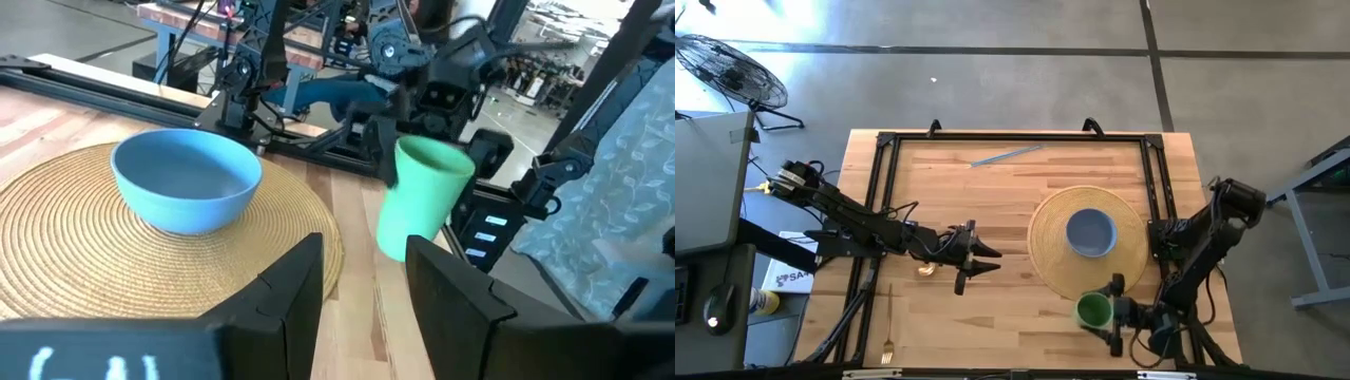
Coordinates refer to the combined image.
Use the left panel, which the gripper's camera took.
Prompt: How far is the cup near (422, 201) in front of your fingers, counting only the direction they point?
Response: About 20.8 cm.

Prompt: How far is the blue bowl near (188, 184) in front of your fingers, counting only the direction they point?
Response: About 30.1 cm.

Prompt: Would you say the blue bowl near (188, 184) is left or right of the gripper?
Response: Left.

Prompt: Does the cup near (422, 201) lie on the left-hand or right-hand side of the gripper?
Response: Right.

